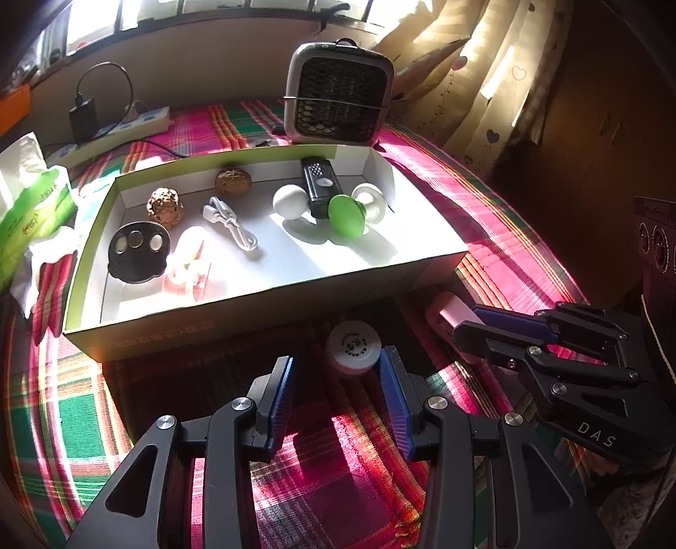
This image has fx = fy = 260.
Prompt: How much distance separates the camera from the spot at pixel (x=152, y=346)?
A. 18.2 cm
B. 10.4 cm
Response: B

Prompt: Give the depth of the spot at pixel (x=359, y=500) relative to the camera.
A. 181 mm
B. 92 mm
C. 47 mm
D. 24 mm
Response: B

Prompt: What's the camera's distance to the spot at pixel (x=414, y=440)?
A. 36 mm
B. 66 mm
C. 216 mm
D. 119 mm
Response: B

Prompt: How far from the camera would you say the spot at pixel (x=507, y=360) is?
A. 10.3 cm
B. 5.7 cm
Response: A

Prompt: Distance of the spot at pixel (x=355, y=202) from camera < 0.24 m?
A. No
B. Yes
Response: B

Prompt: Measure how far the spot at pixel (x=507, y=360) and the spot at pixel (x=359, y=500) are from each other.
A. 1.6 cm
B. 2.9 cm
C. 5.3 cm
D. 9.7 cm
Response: D

